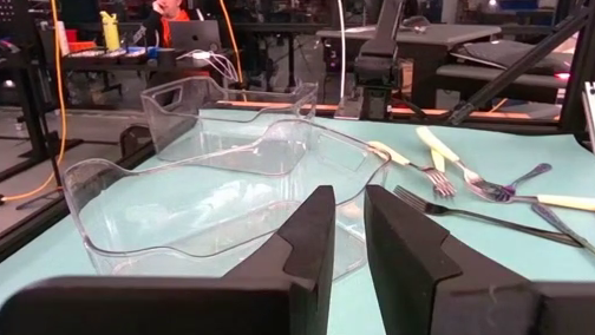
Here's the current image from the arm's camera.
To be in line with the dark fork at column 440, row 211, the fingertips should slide 0.144 m right.
